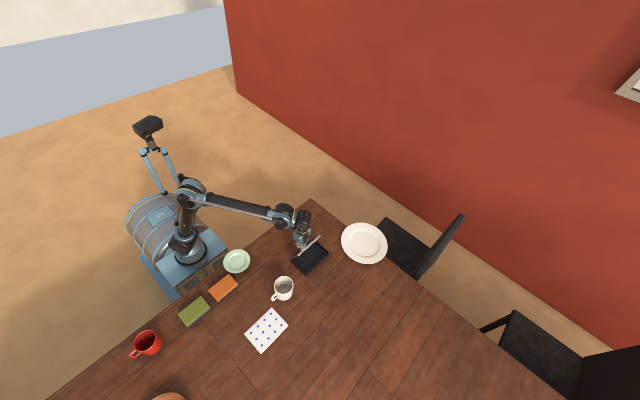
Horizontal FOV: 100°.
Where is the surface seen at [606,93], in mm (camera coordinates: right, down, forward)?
(1595, -593, 1514)

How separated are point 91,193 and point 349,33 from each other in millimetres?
2949

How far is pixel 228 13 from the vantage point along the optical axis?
3.325 metres

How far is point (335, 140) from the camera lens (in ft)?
10.621

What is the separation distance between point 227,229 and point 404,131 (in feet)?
6.317

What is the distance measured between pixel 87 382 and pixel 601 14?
9.784 ft

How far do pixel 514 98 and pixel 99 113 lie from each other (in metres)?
4.547

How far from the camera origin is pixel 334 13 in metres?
2.371

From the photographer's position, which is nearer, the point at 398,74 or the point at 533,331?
the point at 533,331

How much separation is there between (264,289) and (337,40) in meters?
2.244

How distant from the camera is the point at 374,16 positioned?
7.061ft

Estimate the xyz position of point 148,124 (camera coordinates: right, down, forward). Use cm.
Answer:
(-98.5, -43.4, 156.3)

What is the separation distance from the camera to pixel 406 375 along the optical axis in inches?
51.19

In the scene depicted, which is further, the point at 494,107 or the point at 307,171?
the point at 307,171

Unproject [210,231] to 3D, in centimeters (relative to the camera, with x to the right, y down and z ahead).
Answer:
(-77.6, 22.3, 192.7)

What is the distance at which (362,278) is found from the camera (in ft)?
5.214

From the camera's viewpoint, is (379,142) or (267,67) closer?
(379,142)

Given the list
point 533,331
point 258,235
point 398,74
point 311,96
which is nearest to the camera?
point 533,331

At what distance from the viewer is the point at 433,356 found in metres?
1.364

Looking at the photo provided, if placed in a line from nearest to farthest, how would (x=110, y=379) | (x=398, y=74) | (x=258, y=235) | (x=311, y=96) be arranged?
1. (x=110, y=379)
2. (x=398, y=74)
3. (x=258, y=235)
4. (x=311, y=96)

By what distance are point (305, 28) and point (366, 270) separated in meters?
2.383

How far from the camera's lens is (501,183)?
2175 mm

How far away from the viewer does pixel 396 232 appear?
87.47 inches
